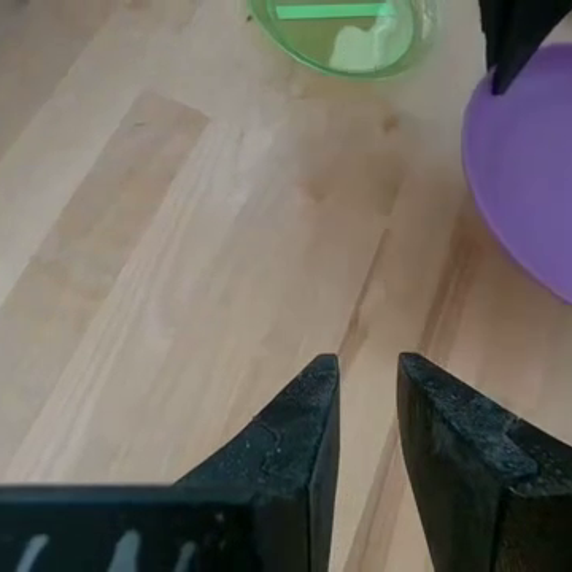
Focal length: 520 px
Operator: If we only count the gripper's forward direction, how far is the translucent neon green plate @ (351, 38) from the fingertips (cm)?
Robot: roughly 34.6 centimetres
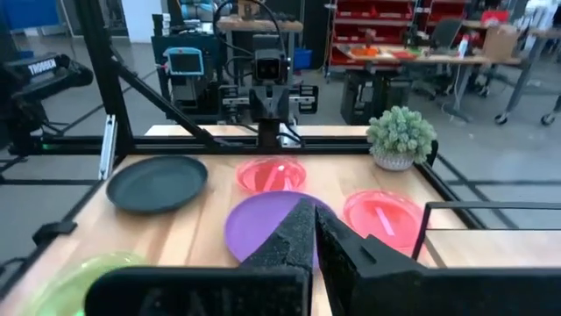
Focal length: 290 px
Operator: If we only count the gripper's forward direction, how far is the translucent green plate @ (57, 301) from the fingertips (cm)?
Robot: roughly 18.8 centimetres
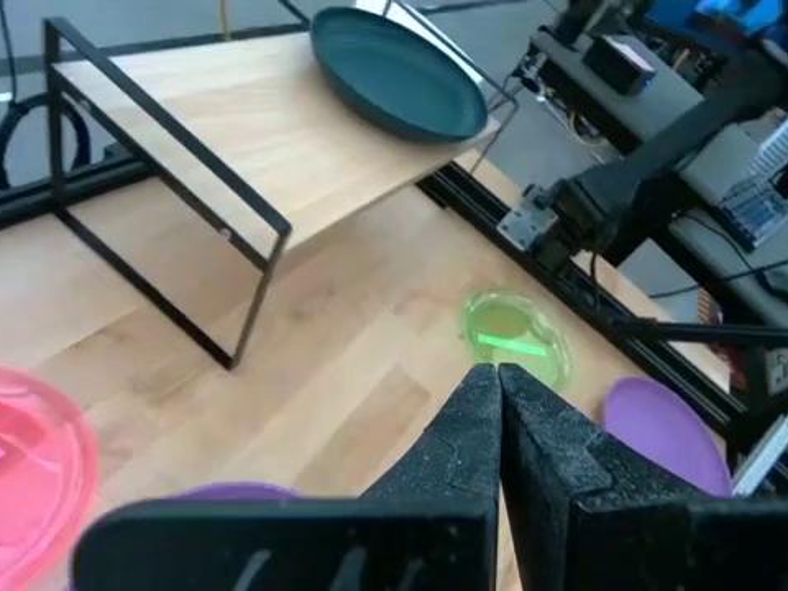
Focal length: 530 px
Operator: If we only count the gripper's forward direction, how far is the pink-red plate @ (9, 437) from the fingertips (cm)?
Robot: roughly 18.5 centimetres
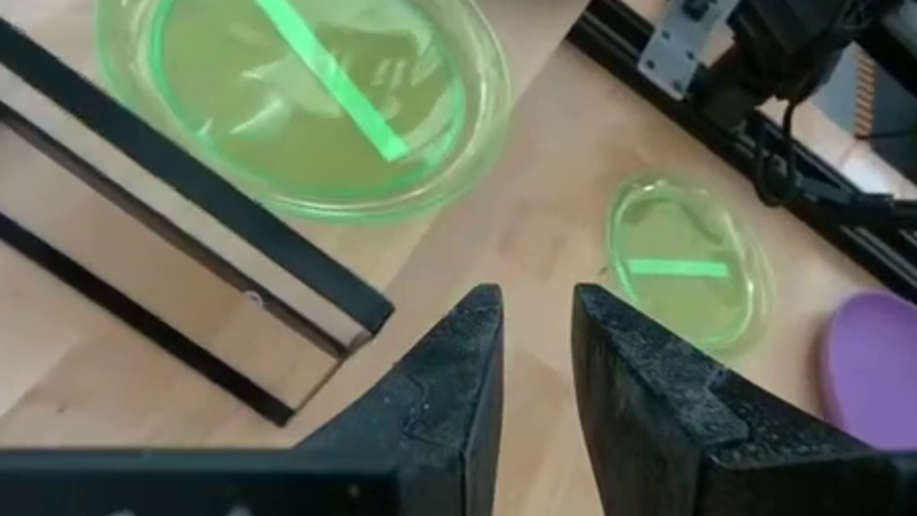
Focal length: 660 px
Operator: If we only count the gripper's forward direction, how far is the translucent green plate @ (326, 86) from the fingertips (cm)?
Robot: roughly 16.1 centimetres
